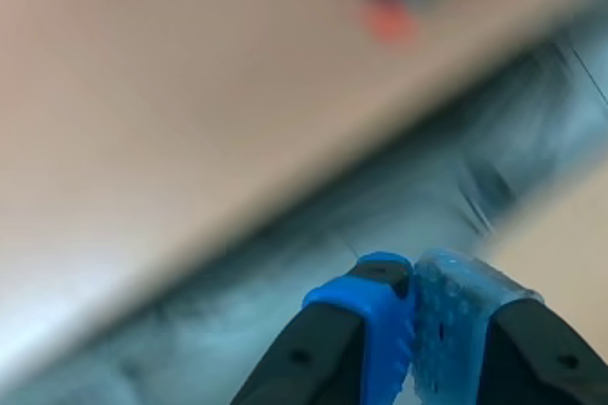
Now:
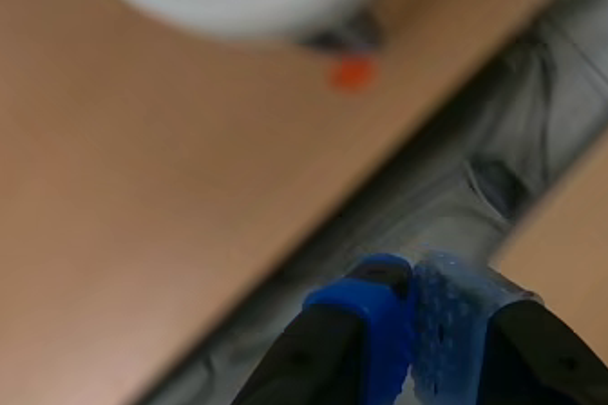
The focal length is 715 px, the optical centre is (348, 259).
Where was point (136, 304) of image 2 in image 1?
[122, 218]
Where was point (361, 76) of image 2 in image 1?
[400, 27]
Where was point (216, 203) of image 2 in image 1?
[226, 129]
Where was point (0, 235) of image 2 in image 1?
out of view
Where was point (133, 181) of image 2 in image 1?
[144, 90]
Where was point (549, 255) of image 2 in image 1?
[555, 242]
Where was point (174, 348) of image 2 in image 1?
[152, 270]
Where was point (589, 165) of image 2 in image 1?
out of view
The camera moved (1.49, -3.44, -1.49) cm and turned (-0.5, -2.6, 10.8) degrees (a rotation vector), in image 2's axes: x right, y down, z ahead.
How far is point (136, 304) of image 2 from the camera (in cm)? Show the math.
Match in image 1: (122, 218)
Lens distortion: small
Corrected for the turn = (122, 218) rotated by (0.5, 2.6, -10.8) degrees = (153, 252)
Shift in y = 252 - 304 = -52 px
Pixels from centre = 252 - 259 = -7 px
Depth = (focal length · move down - pixels from centre · move ahead) / shift = (715 · (-3.44) - (-7) · (-1.49)) / (-52) = (-2459.6 - 10.43) / (-52) = -2470.03 / (-52) = 47.5 cm
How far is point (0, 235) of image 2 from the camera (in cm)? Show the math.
Match in image 1: out of view, so can't triangulate
Depth by eye ≈ 47.3 cm
